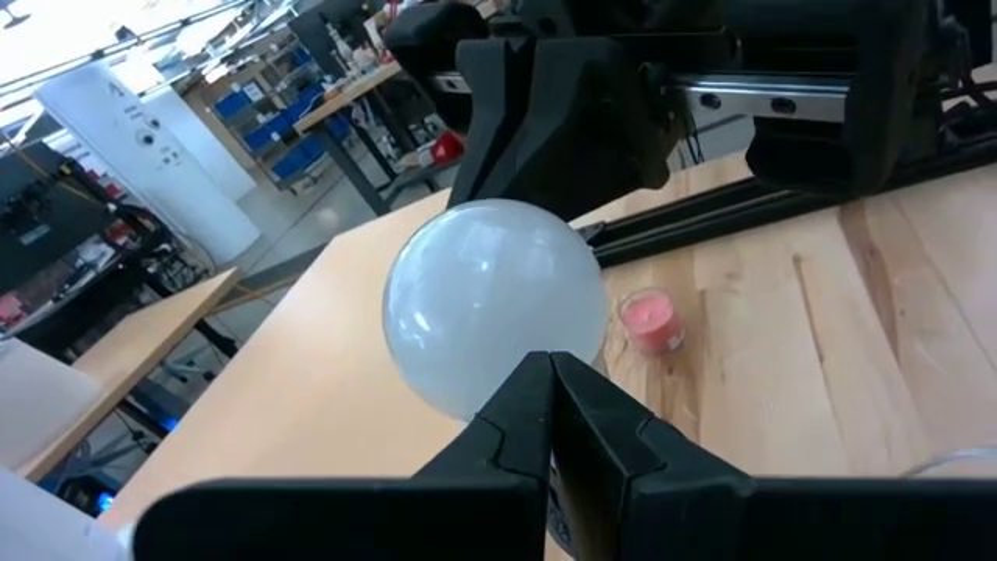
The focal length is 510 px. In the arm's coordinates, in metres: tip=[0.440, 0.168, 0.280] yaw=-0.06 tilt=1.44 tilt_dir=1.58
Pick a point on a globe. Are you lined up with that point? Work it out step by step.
Globe: at (496, 309)
Spot straight below the gripper: below the picture
Error right in the picture ≈ -0.007 m
Error up in the picture ≈ 0.019 m
Picture right, in the arm's axes = (cos(yaw), sin(yaw)) = (cos(-0.06), sin(-0.06)) = (0.998, -0.060)
Picture up, in the arm's axes = (-sin(yaw), cos(yaw)) = (0.060, 0.998)
Move = error right × picture right + error up × picture up = -0.007 × (0.998, -0.060) + 0.019 × (0.060, 0.998) = (-0.006, 0.019) m
Target = tip + move = (0.440, 0.168) + (-0.006, 0.019) = (0.434, 0.187) m
Distance to move = √((-0.006)² + 0.019²) = 0.01992 m
Lined up (within 0.02 m)? 0.01992 < 0.02, so yes
